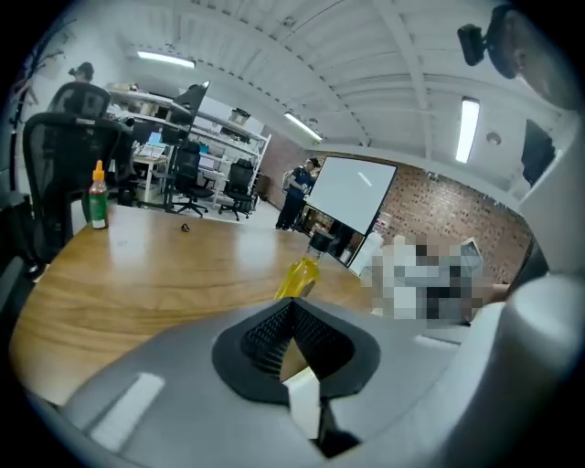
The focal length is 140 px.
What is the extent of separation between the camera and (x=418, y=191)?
2.101 meters

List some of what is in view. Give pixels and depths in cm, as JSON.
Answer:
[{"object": "bottle", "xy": [302, 271], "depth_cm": 21.7}]

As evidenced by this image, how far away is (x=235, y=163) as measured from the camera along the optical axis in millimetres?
2554

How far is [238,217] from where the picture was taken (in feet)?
8.642

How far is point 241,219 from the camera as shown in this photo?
274.5 cm

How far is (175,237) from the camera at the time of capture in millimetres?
328

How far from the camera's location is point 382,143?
267.8 cm

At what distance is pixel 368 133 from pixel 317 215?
2.393m

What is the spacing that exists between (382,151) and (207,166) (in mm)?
3858

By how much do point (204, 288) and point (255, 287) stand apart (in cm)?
11.8

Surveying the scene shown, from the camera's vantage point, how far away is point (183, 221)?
1.357ft

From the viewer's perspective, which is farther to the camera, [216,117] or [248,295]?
[216,117]

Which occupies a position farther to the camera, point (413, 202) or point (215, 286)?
point (413, 202)

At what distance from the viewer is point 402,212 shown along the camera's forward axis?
2.318 metres

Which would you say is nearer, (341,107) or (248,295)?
(248,295)

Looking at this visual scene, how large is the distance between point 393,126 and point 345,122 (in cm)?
111.6

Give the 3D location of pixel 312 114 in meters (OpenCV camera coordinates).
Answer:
(0.494, -2.939, 2.843)

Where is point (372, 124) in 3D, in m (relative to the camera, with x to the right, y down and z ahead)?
(1.686, -2.254, 2.238)
